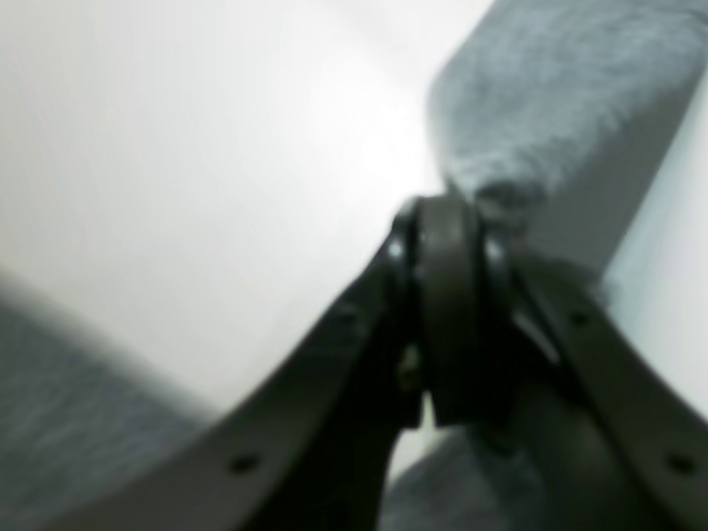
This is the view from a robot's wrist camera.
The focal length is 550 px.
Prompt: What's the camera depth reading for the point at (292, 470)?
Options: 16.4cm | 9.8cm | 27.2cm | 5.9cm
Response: 5.9cm

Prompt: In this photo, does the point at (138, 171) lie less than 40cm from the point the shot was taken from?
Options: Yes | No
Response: Yes

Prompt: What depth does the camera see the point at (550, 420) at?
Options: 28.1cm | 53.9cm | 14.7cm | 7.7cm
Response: 7.7cm

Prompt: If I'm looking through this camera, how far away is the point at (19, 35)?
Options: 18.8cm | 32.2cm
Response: 32.2cm

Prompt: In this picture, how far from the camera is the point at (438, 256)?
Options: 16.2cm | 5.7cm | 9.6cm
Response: 9.6cm

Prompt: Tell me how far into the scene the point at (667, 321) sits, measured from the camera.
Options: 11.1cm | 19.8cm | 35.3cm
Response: 19.8cm

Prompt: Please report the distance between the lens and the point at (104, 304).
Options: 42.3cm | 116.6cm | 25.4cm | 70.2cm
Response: 25.4cm

